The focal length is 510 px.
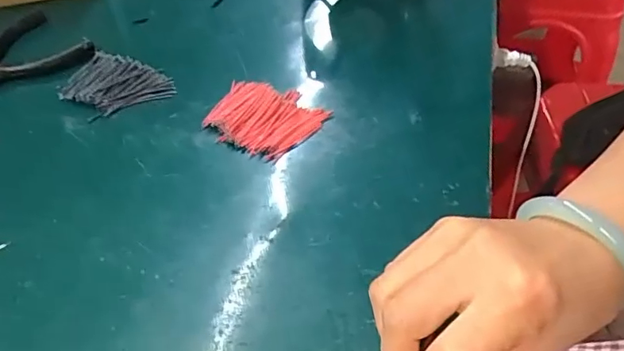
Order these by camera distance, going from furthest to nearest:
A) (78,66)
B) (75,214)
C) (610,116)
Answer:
(610,116)
(78,66)
(75,214)

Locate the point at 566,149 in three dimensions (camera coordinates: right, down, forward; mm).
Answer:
(315, -32, 644)

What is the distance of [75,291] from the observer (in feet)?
0.994

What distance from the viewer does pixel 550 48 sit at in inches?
55.19

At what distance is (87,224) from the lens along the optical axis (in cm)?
33.7

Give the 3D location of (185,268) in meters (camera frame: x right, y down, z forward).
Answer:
(-0.078, 0.057, 0.311)

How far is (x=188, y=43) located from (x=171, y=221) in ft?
0.703

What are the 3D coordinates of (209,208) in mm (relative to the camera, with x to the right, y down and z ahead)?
(-69, 22, 343)

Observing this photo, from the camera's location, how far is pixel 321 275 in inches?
12.07

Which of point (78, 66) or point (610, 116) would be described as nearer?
point (78, 66)

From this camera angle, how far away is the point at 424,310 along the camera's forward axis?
0.739 ft

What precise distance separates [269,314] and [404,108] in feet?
0.654

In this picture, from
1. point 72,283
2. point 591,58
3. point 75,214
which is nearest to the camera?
point 72,283

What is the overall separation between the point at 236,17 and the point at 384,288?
1.120ft

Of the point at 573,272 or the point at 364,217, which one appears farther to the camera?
the point at 364,217

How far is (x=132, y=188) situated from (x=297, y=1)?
26.5 cm

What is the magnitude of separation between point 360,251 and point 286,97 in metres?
0.150

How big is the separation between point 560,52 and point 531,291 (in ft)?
4.599

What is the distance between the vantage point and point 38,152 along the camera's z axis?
14.87 inches

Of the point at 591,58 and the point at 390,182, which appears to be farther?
the point at 591,58

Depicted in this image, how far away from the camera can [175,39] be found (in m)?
0.488

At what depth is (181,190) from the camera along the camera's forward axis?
354 millimetres

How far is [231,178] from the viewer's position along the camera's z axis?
36.2 cm
